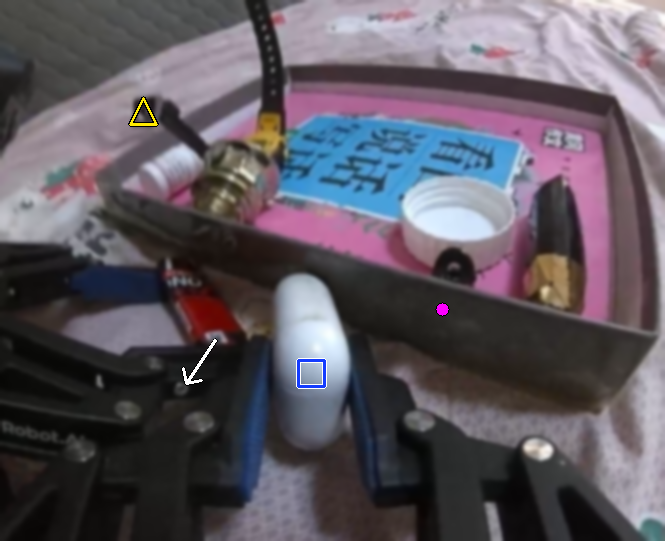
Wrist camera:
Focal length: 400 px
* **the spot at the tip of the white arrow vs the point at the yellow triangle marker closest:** The spot at the tip of the white arrow
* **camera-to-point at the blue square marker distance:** 0.101 metres
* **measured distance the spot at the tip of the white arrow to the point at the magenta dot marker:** 0.086 metres
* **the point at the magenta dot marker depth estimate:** 0.120 metres
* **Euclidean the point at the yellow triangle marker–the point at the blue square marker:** 0.146 metres
